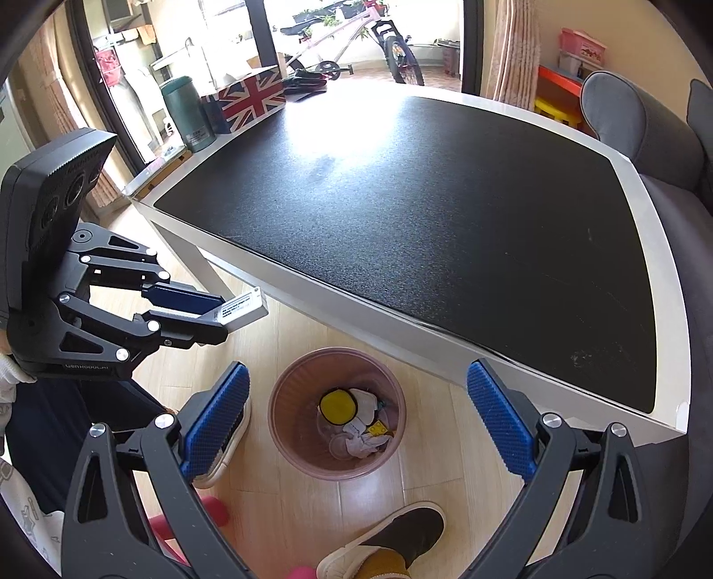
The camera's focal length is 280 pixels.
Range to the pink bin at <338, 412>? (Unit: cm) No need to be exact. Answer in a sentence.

The depth is 52 cm.

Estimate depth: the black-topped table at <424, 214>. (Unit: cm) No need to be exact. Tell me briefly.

About 23 cm.

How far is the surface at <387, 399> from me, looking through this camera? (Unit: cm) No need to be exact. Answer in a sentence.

Its depth is about 50 cm.

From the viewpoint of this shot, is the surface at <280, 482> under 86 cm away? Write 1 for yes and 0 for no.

1

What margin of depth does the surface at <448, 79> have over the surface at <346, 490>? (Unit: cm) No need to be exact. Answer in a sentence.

It's 133 cm farther away.

